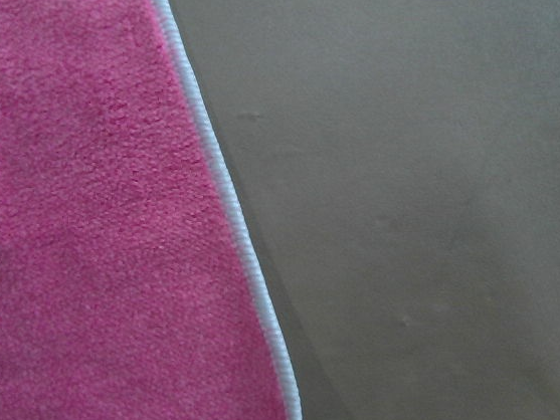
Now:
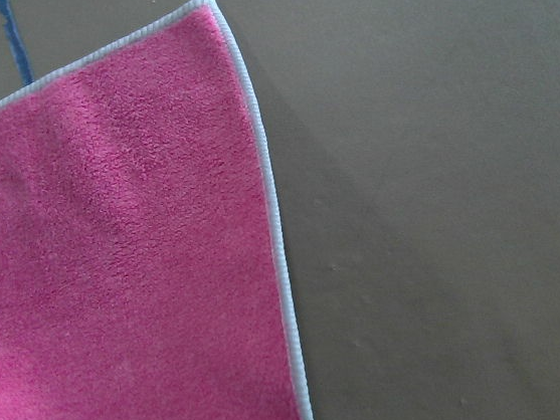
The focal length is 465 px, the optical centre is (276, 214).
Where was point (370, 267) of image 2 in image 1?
[461, 321]
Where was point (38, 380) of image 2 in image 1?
out of view
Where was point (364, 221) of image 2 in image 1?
[450, 252]
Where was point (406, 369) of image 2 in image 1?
out of view
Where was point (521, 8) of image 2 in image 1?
out of view
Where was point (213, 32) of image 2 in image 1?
out of view
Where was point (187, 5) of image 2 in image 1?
out of view
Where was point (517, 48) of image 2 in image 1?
out of view
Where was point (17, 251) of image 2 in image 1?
out of view
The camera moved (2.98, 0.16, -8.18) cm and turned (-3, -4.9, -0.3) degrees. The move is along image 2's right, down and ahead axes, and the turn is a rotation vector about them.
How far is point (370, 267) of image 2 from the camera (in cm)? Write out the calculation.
Same point in image 1: (461, 321)
Lens distortion: small
With the camera's turn undone = (461, 321) rotated by (3, 4.9, 0.3) degrees = (506, 300)
Shift in x = 506 − 370 = 136 px
Pixels from centre = 506 − 276 = 230 px
Depth = (focal length × move right − pixels from centre × move ahead) ÷ shift = (465 × 2.98 − 230 × (-8.18)) ÷ 136 = (1385.7 − (-1881.4)) ÷ 136 = 3267.1 ÷ 136 = 24.0 cm
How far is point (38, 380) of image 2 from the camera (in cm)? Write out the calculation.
Same point in image 1: out of view, so can't triangulate
Estimated depth ≈ 27.0 cm
